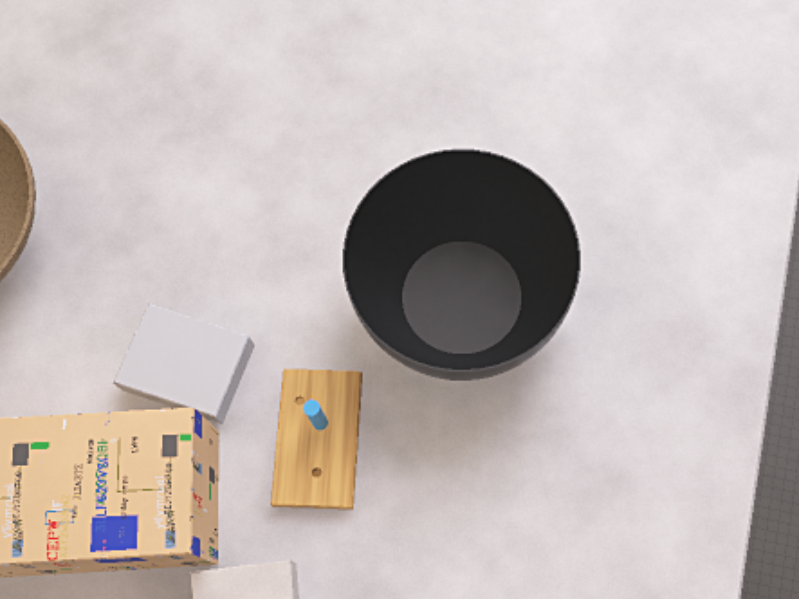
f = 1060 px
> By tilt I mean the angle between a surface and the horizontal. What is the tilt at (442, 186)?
about 70 degrees
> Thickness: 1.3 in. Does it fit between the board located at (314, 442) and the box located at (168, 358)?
nope
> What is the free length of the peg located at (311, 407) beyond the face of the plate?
about 1.4 in
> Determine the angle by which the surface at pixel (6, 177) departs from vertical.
about 54 degrees
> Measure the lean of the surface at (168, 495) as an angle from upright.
about 90 degrees
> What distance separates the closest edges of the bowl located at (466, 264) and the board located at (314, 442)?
about 1.0 in
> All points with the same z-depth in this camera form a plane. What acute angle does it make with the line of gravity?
about 71 degrees
